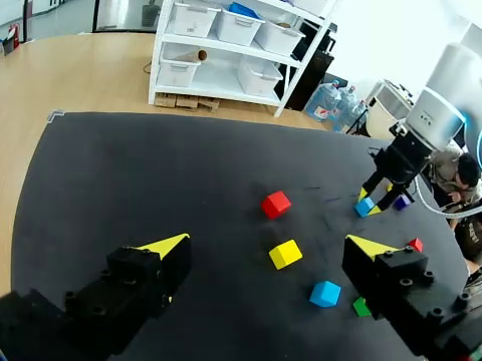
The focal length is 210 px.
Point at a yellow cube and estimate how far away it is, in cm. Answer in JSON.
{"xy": [284, 254], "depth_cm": 26.6}
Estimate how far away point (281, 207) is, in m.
0.32
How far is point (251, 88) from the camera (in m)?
1.69
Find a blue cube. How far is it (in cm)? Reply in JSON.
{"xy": [324, 296], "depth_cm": 24.0}
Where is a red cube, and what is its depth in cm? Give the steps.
Position in the image: (275, 204)
Opposite edges: (265, 211), (287, 197)
Span in pixels = sqrt((287 - 265)^2 + (211 - 197)^2) = 26 px
Real span ≈ 4.1 cm
Distance from the camera = focal length * real span / span in pixels = 210 * 4.1 / 26 = 33.1 cm
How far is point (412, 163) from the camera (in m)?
0.31
